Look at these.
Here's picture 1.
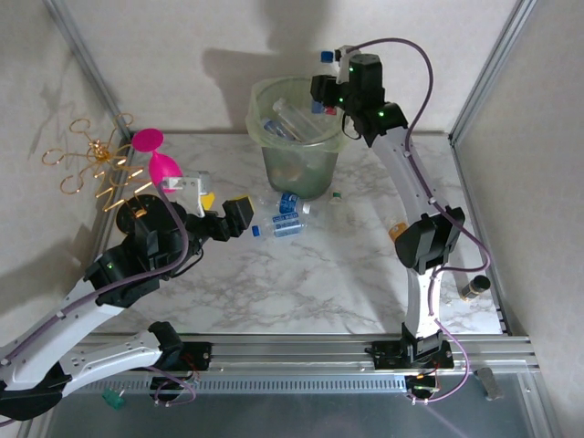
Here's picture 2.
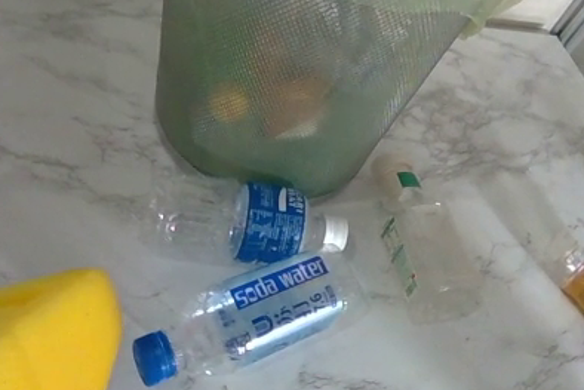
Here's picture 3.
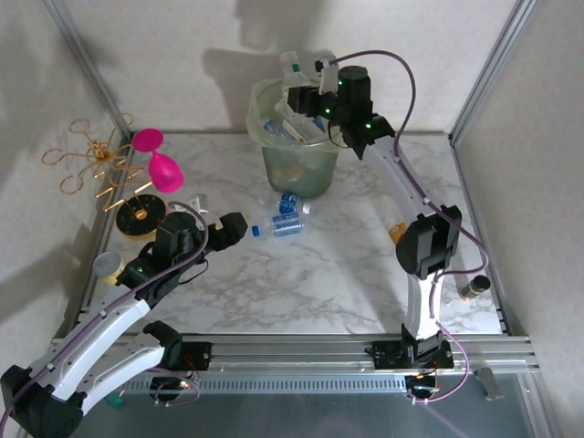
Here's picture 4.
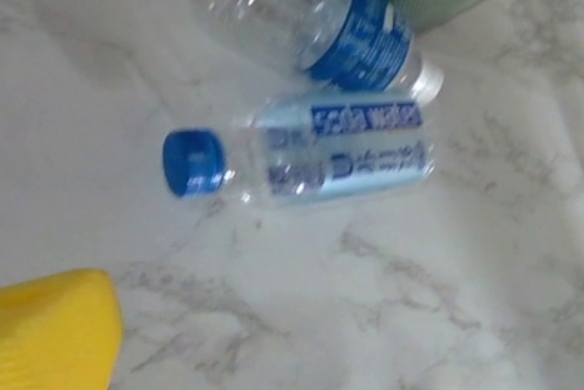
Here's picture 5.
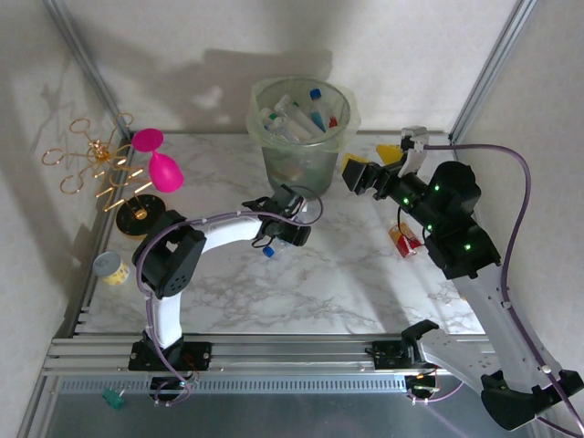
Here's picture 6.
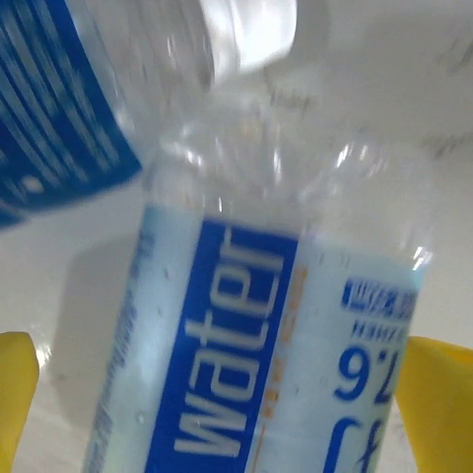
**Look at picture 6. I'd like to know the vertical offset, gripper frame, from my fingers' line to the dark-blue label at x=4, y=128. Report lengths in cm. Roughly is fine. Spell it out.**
Six centimetres up.

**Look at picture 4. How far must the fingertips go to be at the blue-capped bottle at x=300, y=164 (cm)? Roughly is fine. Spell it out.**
Twenty centimetres.

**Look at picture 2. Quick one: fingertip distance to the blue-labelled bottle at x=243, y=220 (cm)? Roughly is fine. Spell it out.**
Thirty-seven centimetres.

